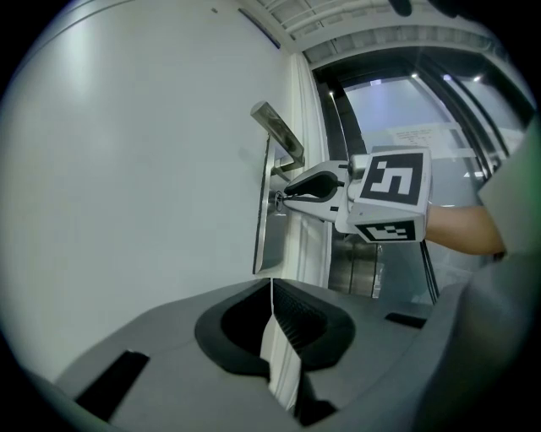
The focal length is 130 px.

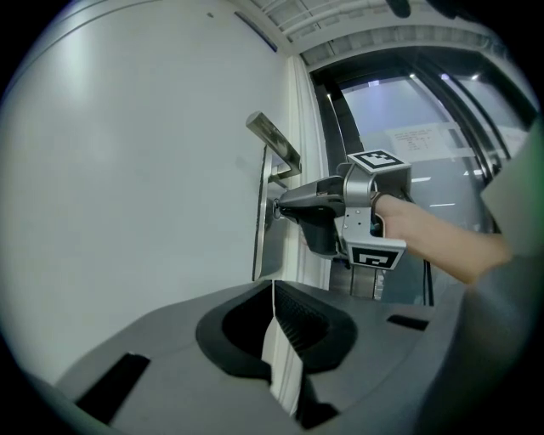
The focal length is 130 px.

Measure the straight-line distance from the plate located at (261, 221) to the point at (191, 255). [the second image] 4.5 inches.
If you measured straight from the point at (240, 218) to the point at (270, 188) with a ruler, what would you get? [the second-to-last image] 3.0 inches.
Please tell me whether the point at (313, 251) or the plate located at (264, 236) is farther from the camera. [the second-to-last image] The point at (313, 251).
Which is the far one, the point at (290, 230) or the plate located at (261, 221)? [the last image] The point at (290, 230).
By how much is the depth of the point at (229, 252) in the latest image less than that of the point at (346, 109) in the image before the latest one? 19.1 inches.
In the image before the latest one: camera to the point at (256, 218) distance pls 7.7 inches.
